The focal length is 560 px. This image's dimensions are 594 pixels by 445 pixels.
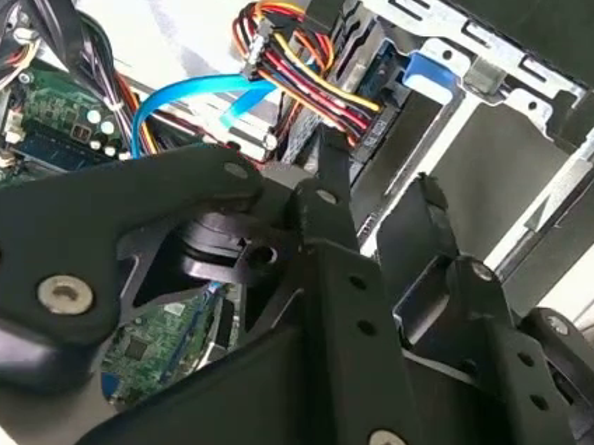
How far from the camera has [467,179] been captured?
0.969ft

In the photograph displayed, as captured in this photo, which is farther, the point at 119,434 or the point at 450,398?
the point at 450,398

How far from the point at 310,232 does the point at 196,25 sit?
0.260 meters

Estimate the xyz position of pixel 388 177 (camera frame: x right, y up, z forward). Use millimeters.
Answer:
(34, 17, 206)

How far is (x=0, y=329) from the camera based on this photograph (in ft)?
0.206

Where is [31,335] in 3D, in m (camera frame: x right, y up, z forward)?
(-0.029, -0.012, 0.063)

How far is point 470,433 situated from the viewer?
8.0 cm

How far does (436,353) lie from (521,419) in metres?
0.035

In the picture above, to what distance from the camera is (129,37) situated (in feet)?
1.099

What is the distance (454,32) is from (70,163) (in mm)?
246

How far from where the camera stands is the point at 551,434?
0.250 feet

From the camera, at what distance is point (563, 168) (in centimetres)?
18.6

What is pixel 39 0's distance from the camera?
0.207m

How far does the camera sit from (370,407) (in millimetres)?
68

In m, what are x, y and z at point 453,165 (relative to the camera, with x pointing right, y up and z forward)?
(0.092, 0.033, 0.321)

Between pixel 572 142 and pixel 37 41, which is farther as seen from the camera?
pixel 37 41

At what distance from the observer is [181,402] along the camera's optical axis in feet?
0.220

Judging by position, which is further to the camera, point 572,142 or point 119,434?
point 572,142

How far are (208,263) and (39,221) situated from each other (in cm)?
3.9

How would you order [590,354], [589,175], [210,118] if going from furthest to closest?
[210,118], [589,175], [590,354]

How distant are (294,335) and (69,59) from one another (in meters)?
0.203

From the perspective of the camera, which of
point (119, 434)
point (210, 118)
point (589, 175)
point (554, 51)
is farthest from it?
point (210, 118)

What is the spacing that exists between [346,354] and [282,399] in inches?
0.40
